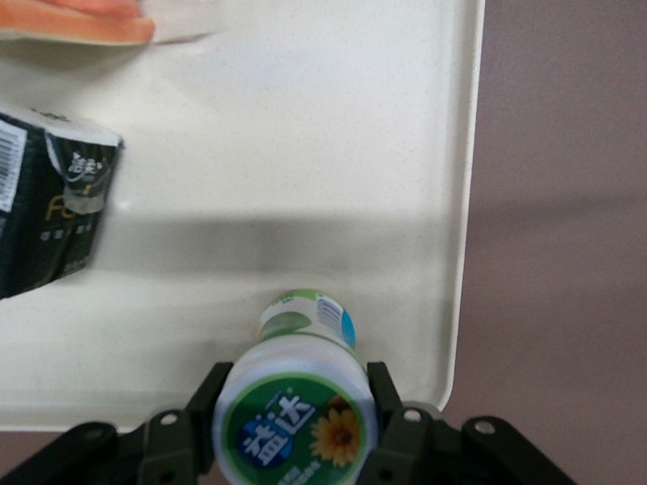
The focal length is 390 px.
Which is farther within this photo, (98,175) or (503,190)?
(503,190)

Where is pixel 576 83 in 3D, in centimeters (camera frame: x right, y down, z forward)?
(11.9, -7.6, 18.4)

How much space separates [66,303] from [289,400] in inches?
6.16

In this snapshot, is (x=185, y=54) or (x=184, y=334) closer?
(x=185, y=54)

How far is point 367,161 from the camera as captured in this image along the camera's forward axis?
0.192 meters

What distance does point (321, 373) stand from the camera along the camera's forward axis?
0.403ft

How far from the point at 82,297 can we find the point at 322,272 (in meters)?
0.130

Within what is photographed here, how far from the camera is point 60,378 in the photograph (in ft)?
0.714

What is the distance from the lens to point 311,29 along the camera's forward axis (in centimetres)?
18.0

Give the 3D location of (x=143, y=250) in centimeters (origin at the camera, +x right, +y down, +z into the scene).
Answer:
(-9.6, 0.4, 20.2)

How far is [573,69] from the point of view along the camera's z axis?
183 millimetres

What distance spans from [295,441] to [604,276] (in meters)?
0.181

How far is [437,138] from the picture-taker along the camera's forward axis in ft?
0.619

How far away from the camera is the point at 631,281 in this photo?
204 millimetres

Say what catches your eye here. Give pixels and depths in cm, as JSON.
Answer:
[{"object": "green gum", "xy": [299, 424], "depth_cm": 12.4}, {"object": "cream tray", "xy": [303, 152], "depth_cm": 19.1}]

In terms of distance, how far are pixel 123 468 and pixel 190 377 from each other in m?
0.128

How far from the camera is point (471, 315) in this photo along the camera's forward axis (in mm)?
210
